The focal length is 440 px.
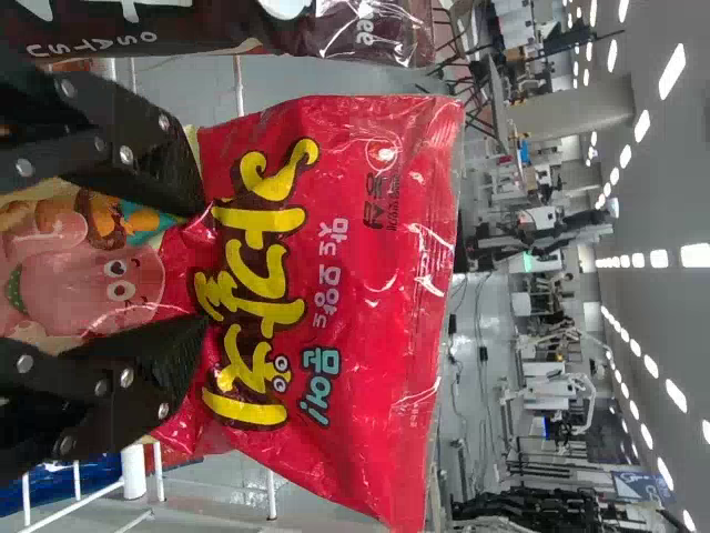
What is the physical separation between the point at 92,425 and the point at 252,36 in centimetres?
16.2

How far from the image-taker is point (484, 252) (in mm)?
4455

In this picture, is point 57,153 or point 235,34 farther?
point 235,34

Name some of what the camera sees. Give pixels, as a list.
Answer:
- bag [377,322]

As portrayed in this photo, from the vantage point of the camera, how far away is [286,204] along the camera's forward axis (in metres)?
0.165

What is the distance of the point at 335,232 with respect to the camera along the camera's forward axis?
16.3 cm

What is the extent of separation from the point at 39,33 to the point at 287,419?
183 mm

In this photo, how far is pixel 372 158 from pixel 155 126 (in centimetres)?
7.4

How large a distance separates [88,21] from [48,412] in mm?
149

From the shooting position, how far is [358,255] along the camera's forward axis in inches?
6.44

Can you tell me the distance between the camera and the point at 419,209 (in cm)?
16.3

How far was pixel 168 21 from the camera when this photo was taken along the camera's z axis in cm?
17.4

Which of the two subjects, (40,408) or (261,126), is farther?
(261,126)

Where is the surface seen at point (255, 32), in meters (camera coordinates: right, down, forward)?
(-0.044, -0.099, 0.185)

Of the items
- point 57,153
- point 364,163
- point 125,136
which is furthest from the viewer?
point 364,163

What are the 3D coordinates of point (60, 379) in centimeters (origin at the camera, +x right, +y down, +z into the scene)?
(-7.2, 2.8, 10.4)

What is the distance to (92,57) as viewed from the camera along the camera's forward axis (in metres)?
0.193

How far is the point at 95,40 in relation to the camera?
179 mm
